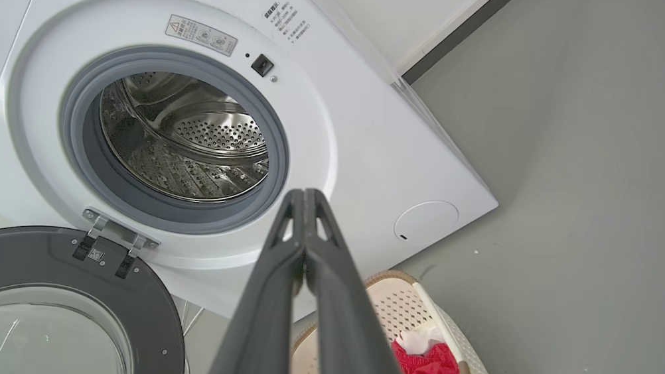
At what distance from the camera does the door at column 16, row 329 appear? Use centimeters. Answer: 41.7
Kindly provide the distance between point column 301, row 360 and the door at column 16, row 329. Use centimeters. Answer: 43.8
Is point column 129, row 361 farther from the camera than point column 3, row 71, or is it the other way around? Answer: point column 129, row 361
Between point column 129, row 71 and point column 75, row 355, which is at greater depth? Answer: point column 75, row 355
